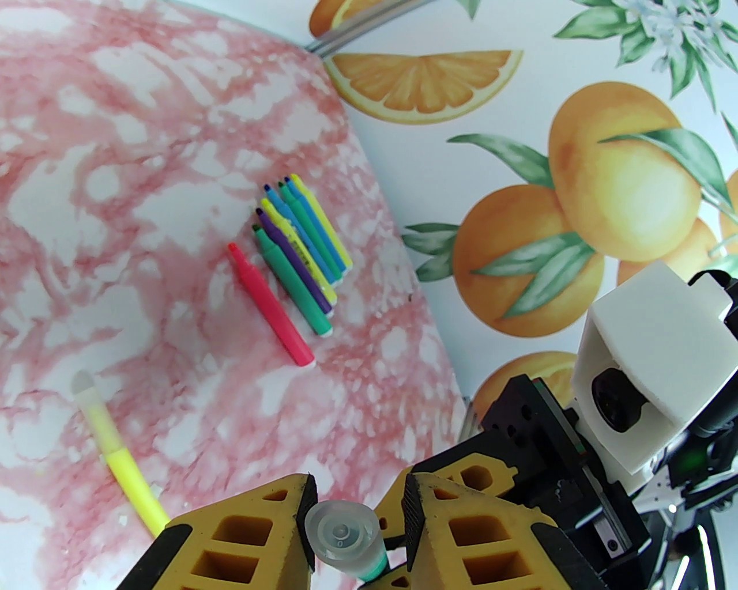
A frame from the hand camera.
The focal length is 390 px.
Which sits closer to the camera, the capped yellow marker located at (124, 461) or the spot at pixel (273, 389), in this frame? The capped yellow marker located at (124, 461)
